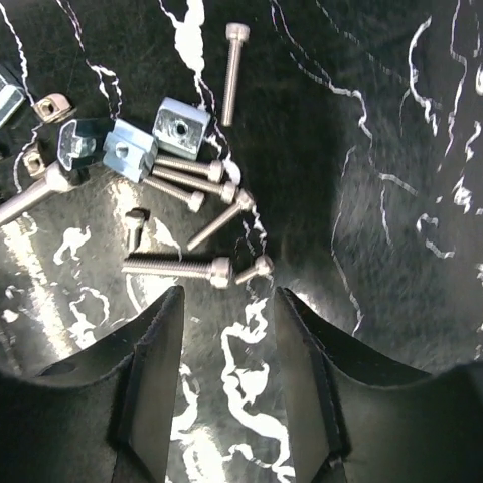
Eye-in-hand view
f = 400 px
### Along the line the hand is pointing, how far ahead of the fingertips does the short screw seen at (193, 200) lie? I need it in cm. A rough figure will do.
Approximately 4 cm.

### How far forward of the tool tip is the long screw seen at (238, 32), along the tool axis? I need it in cm. A rough figure will do.
Approximately 7 cm.

### which way to nudge the arm for the short screw seen at (193, 200), left or right
Left.

